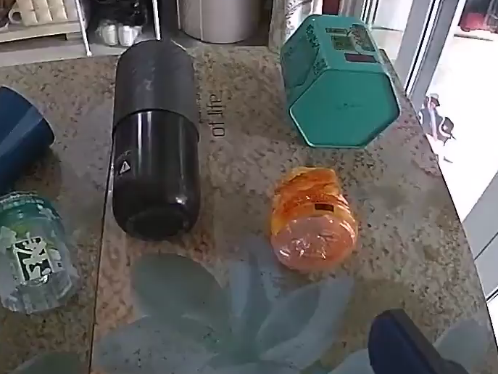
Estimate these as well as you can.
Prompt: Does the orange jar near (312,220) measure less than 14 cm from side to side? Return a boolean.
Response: true

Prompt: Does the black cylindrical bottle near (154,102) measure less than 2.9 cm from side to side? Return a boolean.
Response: false

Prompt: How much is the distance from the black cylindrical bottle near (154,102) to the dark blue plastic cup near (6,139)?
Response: Straight line: 14.0 cm.

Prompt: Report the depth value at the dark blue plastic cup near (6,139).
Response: Roughly 37.9 cm from the viewpoint.

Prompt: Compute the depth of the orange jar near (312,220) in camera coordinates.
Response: Maybe 30.4 cm.

